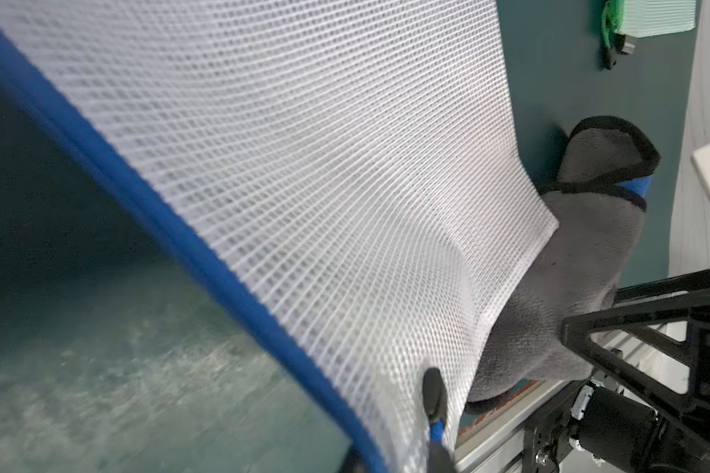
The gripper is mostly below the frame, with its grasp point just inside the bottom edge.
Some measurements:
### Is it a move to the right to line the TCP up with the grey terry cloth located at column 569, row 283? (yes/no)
yes

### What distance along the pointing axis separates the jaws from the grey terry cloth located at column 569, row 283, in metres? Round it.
0.14

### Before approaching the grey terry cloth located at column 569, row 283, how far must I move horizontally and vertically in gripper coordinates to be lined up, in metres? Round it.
right by 0.10; down by 0.03

